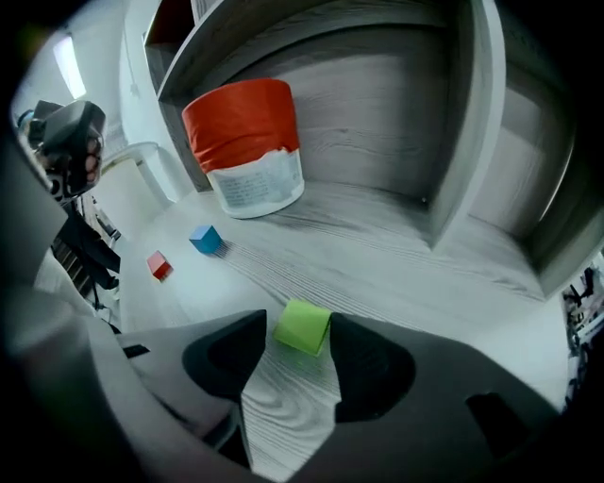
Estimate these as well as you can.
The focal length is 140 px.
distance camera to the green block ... 0.10 m.
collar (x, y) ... Not in the image.
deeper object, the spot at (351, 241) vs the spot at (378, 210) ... The spot at (378, 210).
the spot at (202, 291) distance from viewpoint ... 0.14 m.
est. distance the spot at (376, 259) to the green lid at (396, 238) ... Can't see any green lid.
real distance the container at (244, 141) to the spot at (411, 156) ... 0.25 m.
